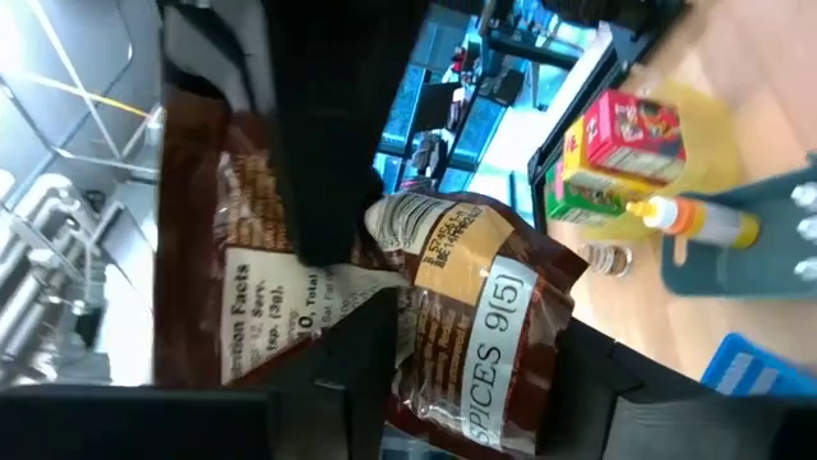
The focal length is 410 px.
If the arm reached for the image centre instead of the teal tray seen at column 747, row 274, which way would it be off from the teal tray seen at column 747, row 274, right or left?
Left.
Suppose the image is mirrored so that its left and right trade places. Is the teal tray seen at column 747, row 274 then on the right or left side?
Left.
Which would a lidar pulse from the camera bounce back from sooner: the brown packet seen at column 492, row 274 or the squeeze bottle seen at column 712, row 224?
The brown packet.
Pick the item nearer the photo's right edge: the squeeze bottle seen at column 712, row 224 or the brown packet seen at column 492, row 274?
The squeeze bottle.
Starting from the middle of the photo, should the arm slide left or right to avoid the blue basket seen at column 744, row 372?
Left.
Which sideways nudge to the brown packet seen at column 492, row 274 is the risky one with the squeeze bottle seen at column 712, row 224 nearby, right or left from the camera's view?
Right.
